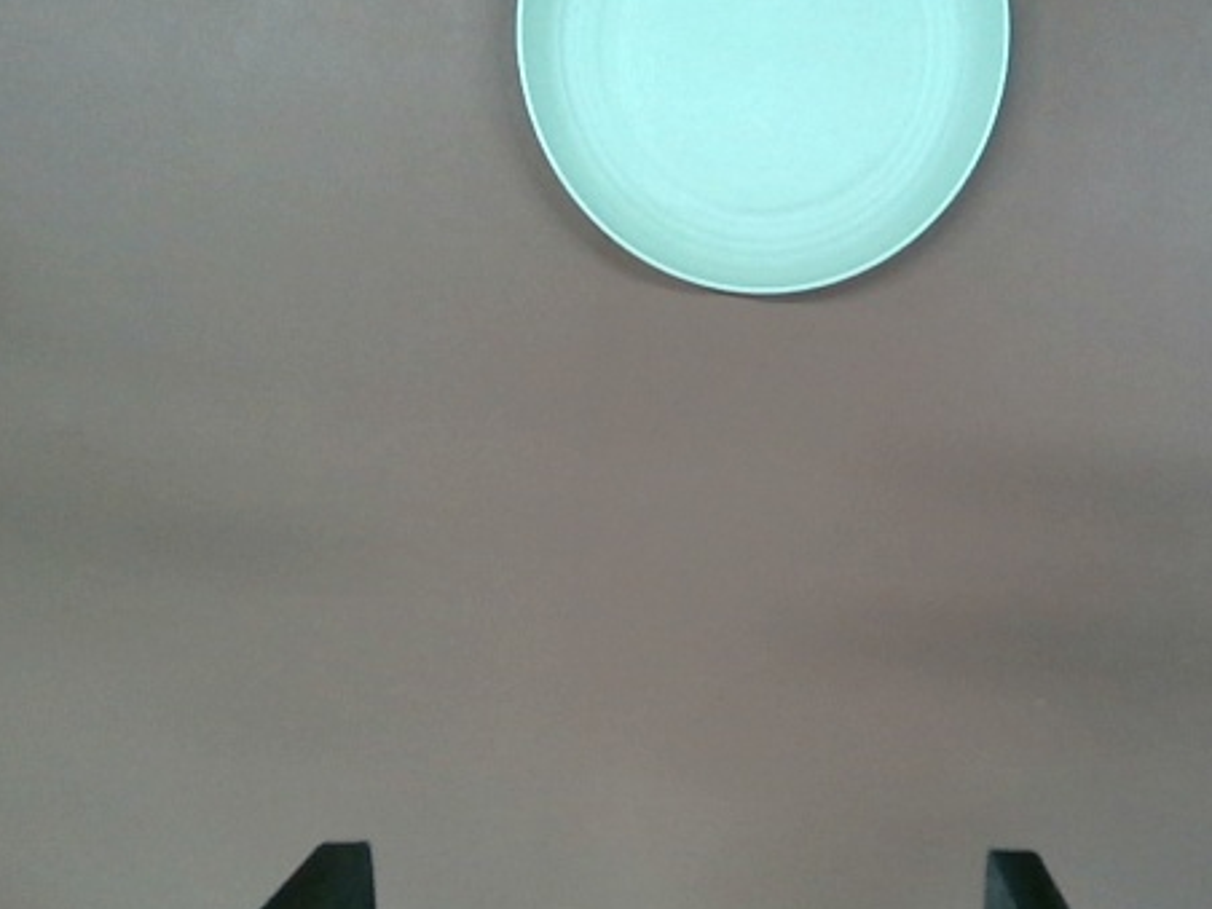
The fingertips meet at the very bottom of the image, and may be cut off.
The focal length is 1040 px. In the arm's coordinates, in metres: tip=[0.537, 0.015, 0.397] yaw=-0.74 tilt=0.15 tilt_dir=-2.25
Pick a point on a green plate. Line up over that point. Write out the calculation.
Green plate: at (762, 63)
Spot straight below the gripper: (721, 413)
Error right in the picture ≈ 0.023 m
Error up in the picture ≈ 0.171 m
Picture right, in the arm's axes = (cos(yaw), sin(yaw)) = (cos(-0.74), sin(-0.74)) = (0.738, -0.674)
Picture up, in the arm's axes = (-sin(yaw), cos(yaw)) = (0.674, 0.738)
Move = error right * picture right + error up * picture up = 0.023 * (0.738, -0.674) + 0.171 * (0.674, 0.738) = (0.132, 0.111) m
Target = tip + move = (0.537, 0.015) + (0.132, 0.111) = (0.669, 0.126) m
Length of the move = sqrt(0.132^2 + 0.111^2) = 0.172 m
Lined up before moving (within 0.02 m)? 0.172 >= 0.02, so no
